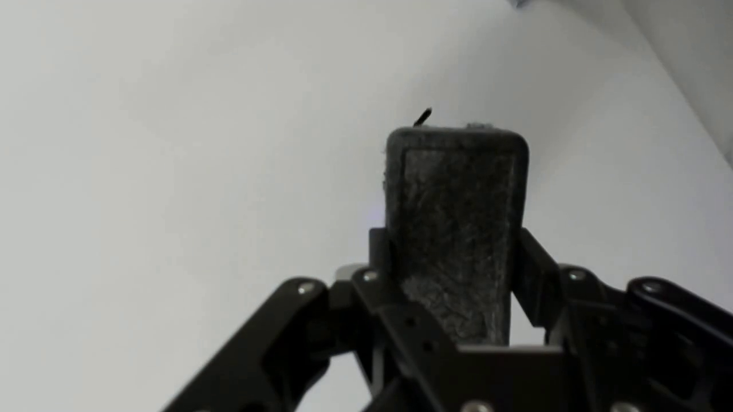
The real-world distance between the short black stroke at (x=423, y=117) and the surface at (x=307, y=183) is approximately 10.2 centimetres.
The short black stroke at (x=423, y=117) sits 32.0 centimetres from the camera.
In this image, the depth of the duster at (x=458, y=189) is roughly 14.9 centimetres.
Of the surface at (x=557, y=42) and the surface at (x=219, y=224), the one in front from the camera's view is the surface at (x=219, y=224).
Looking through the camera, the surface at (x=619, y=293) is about 12.4 centimetres away.
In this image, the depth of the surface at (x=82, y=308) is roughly 28.2 centimetres.
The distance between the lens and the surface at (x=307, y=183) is 31.2 centimetres.
